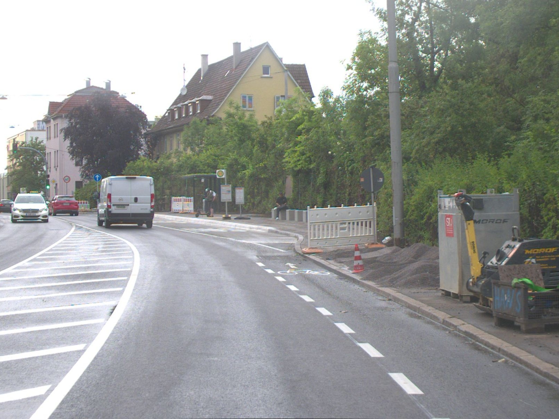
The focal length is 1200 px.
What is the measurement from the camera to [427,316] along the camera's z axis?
604 inches

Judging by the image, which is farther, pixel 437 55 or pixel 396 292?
pixel 437 55

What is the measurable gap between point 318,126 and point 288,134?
1149cm

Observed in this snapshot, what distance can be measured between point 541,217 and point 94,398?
10801mm

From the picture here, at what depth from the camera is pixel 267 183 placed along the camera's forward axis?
75733 millimetres

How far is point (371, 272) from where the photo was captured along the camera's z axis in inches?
848

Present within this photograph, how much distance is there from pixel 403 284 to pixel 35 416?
11.4 meters

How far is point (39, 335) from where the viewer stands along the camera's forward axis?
1269 cm

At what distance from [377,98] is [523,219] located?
96.5 ft

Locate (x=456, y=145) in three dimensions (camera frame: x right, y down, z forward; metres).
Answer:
(4.31, -1.56, 29.17)

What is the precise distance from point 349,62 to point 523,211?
37083 millimetres

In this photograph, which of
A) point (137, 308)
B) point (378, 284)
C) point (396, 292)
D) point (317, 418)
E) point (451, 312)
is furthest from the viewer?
point (378, 284)

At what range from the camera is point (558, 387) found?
9.42 meters

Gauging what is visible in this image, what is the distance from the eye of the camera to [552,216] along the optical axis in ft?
56.5

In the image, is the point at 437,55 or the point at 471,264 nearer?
the point at 471,264

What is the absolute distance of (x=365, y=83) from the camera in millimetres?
44274

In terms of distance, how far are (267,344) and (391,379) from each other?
7.83 feet

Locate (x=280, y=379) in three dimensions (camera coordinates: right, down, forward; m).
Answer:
(0.01, 1.38, 9.78)

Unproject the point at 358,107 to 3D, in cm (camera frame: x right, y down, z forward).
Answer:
(296, -383, 4505)

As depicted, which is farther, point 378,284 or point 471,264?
point 378,284

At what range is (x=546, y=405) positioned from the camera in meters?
8.68

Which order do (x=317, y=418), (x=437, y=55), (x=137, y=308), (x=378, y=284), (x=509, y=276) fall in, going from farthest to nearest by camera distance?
(x=437, y=55) → (x=378, y=284) → (x=137, y=308) → (x=509, y=276) → (x=317, y=418)

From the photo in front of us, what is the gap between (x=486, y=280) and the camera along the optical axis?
13.8 m
